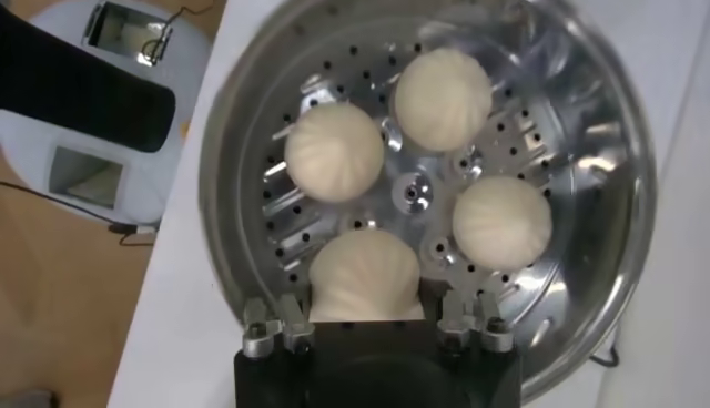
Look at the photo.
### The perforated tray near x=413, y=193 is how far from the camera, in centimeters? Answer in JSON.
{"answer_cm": 30}

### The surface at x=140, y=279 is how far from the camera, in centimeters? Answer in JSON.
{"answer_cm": 115}

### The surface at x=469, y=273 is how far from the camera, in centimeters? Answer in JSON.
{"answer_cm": 30}

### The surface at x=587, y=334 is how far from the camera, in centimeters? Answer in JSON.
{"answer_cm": 25}

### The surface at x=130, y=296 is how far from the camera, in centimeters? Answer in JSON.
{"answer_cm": 116}

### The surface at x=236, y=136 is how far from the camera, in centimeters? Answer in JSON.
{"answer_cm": 26}

